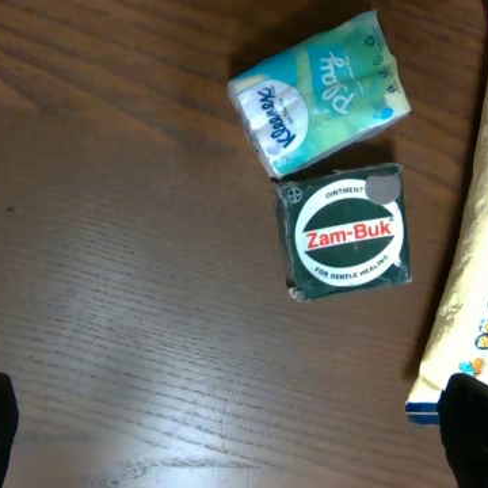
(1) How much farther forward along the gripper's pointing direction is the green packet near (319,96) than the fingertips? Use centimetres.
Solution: 14.2 cm more.
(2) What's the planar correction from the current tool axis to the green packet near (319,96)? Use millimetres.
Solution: Go 44 mm to the right and 44 mm up.
